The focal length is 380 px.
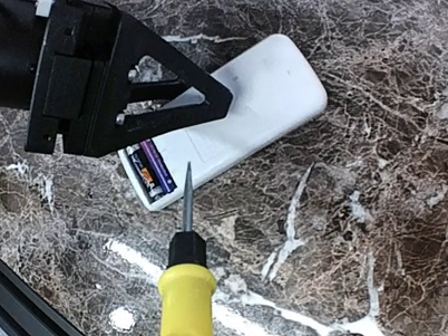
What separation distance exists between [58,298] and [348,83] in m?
0.26

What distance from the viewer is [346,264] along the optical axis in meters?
0.20

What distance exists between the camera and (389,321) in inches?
7.52

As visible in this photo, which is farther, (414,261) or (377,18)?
(377,18)

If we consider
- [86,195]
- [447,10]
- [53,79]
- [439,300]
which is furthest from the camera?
[86,195]

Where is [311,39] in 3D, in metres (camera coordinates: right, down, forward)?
(0.057, -0.082, 0.233)

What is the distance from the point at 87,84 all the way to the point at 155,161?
95 mm

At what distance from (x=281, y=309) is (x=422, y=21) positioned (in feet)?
0.65

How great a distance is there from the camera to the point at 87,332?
0.25 metres

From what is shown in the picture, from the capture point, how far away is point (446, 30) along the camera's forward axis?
0.20m

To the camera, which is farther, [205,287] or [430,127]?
[430,127]

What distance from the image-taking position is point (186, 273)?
0.11 metres

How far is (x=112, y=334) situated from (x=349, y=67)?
0.24 metres

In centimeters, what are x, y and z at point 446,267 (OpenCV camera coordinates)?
(12.6, 5.2, 18.6)

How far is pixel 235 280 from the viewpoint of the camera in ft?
0.74

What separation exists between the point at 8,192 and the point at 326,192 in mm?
266

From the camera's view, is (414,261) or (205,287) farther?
(414,261)

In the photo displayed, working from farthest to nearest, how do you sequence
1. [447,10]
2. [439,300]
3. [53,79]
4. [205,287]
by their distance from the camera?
[447,10] → [439,300] → [53,79] → [205,287]

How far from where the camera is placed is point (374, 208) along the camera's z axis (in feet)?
0.67

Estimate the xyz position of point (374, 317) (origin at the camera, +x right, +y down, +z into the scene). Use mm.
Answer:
(87, 82, 194)

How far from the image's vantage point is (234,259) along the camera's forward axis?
0.745ft

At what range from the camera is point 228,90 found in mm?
206

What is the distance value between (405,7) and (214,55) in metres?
0.13
